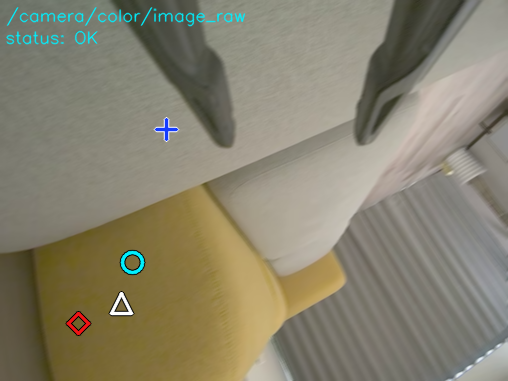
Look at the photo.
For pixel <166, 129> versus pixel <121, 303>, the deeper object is pixel <121, 303>.
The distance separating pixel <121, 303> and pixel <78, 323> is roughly 73 millimetres.
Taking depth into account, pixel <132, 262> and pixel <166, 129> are 319 millimetres apart.
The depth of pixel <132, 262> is 550 millimetres.
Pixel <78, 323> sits 531 millimetres from the camera.
